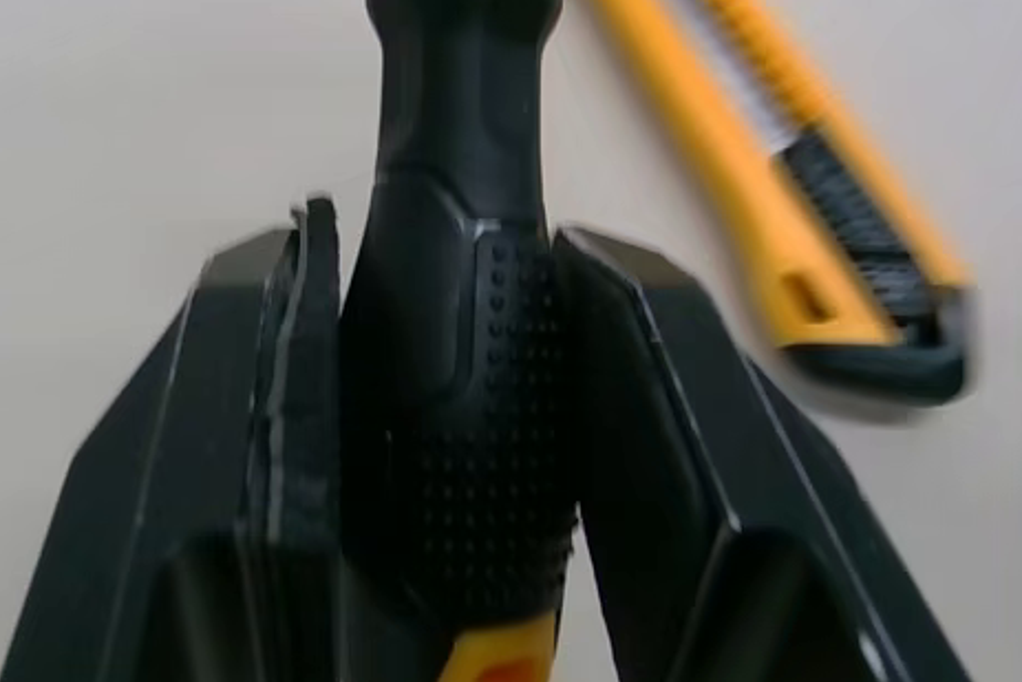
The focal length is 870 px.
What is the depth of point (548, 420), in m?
0.080
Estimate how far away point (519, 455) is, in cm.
7.8
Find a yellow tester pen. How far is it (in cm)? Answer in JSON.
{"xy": [857, 281], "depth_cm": 15.5}
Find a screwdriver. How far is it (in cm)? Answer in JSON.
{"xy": [453, 497], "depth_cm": 7.7}
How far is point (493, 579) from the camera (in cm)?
7.7
